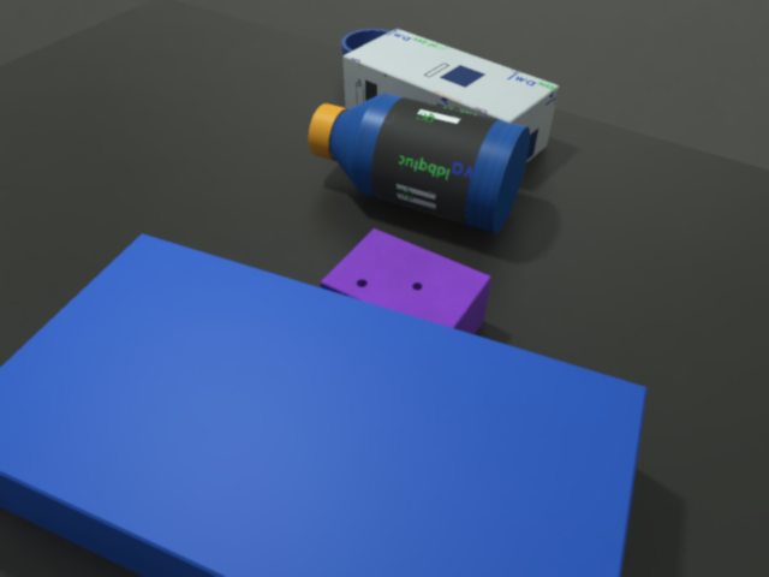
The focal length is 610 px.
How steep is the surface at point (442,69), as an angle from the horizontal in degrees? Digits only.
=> 0
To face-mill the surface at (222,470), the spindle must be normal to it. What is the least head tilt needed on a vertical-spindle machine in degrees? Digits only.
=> 0
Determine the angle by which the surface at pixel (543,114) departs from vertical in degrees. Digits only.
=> 0
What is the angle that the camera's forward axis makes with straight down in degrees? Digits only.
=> 44
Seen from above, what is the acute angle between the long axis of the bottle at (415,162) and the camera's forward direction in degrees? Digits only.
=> 64
